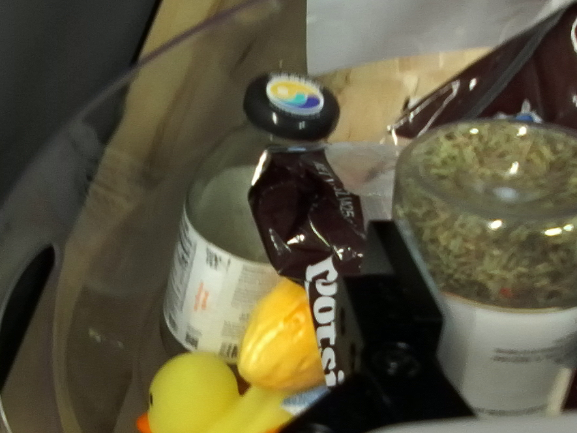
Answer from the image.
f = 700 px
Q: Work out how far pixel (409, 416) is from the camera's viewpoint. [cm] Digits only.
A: 9.9
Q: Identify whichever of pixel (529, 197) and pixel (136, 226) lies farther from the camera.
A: pixel (136, 226)
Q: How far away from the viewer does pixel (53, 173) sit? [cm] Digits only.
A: 27.3
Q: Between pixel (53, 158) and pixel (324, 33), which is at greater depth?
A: pixel (324, 33)
